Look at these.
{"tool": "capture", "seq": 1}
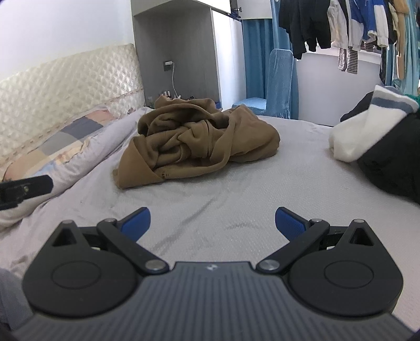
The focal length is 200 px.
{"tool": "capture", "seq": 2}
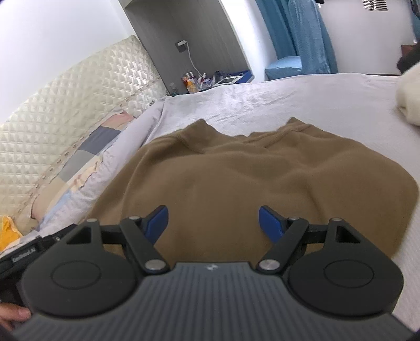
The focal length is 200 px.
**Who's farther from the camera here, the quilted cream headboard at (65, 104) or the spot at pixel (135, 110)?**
spot at pixel (135, 110)

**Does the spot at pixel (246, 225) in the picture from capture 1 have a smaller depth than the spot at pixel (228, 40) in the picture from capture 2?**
yes

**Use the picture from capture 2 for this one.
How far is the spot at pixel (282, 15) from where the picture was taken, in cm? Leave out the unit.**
127.6

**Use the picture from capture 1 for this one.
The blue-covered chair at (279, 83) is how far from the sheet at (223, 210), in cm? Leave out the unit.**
132.0

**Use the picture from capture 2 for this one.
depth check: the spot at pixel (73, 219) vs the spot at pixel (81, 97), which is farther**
spot at pixel (81, 97)

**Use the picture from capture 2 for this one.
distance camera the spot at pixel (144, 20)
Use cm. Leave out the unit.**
106.2

